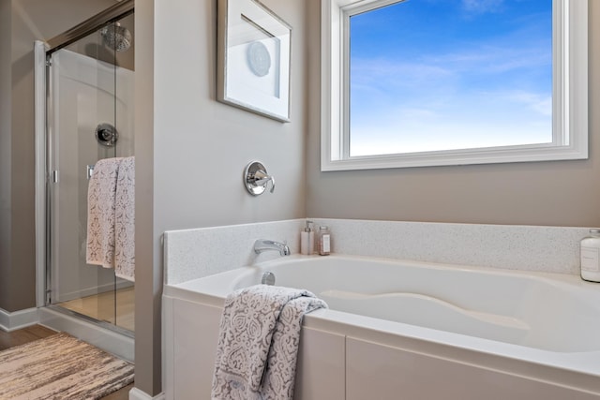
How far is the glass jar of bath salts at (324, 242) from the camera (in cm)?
198.9
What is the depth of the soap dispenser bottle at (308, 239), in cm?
202.1
